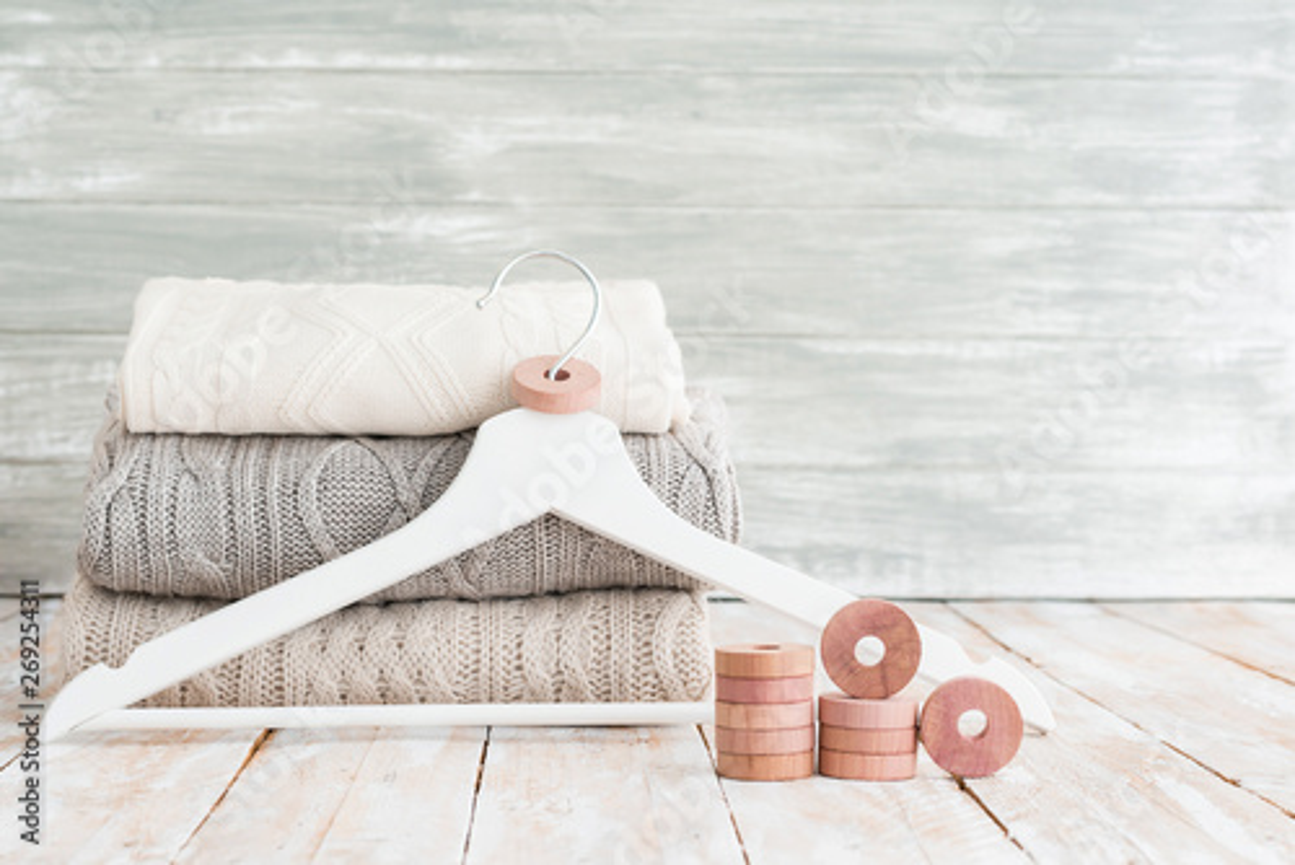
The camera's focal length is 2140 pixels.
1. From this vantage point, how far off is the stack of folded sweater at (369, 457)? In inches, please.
about 38.8 in
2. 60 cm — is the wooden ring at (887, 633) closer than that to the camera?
nope
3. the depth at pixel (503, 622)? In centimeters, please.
about 99.1 cm
